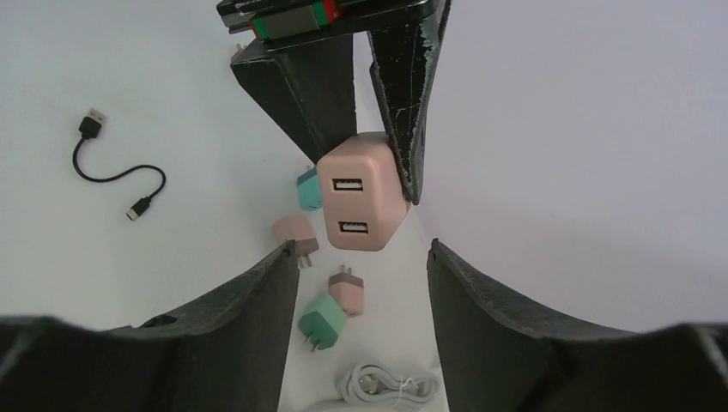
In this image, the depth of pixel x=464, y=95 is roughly 0.66 m.
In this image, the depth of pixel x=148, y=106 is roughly 0.37 m.
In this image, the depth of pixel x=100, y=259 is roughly 0.28 m.
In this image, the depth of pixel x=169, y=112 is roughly 0.38 m.
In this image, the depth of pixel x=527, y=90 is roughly 0.60 m.
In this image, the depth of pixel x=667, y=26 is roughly 0.50 m.
